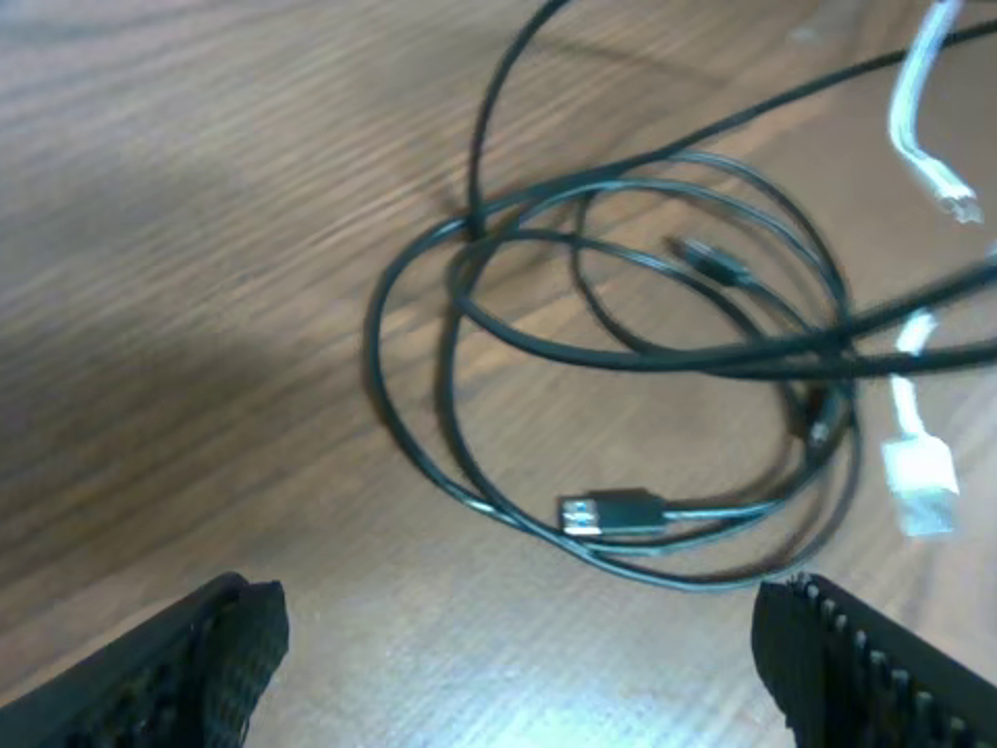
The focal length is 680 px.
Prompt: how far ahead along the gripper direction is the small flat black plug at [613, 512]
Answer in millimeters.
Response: 140 mm

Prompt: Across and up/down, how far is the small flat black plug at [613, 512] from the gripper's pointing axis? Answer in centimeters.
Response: 3.5 cm to the right, 9.0 cm down

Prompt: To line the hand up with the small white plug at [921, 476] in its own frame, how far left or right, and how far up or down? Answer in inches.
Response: 7.1 in to the right, 4.1 in down

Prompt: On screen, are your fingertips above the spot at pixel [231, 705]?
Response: yes

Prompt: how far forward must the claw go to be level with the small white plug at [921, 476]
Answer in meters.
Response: 0.184 m

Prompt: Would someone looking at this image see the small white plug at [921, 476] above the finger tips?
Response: yes

